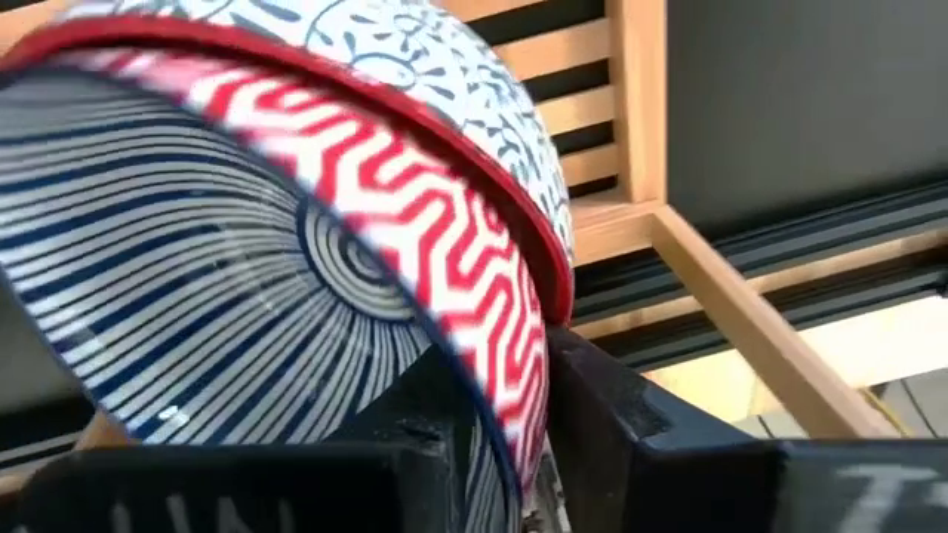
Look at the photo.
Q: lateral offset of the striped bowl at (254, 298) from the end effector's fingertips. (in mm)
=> left: 74
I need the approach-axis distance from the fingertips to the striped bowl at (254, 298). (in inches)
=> 1.2
